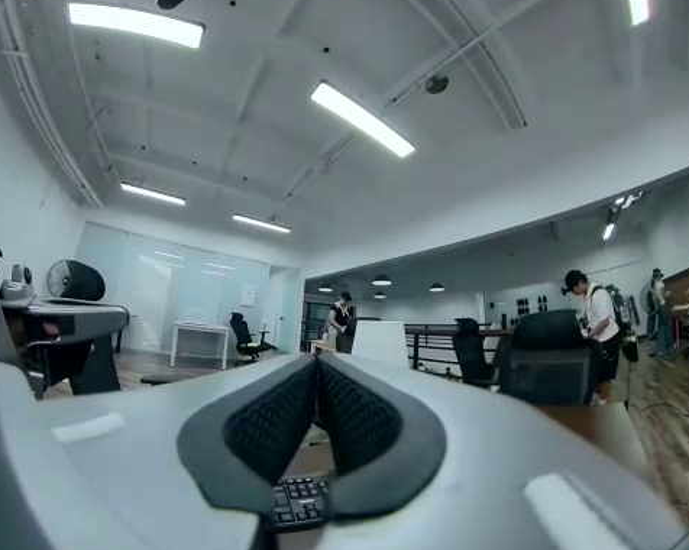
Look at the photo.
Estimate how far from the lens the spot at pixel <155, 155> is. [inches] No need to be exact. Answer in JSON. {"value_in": 113}
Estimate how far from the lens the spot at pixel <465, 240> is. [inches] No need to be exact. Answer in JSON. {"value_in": 110}
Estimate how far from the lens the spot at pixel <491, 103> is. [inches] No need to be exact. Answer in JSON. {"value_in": 80}
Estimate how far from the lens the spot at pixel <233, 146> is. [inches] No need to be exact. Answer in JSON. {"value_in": 119}
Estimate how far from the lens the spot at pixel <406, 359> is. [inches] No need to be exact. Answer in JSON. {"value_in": 19}
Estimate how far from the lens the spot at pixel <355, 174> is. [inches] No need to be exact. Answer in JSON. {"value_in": 153}
